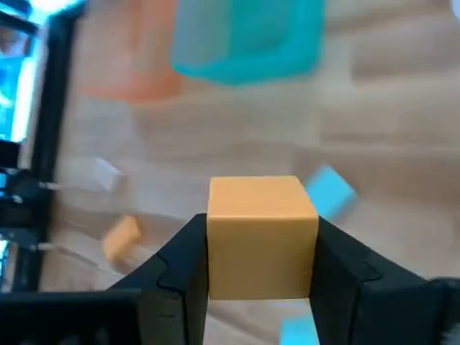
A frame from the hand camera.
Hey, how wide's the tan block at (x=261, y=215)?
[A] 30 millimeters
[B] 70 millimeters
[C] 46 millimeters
A

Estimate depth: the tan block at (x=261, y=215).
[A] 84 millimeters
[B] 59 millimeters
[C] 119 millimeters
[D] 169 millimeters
A

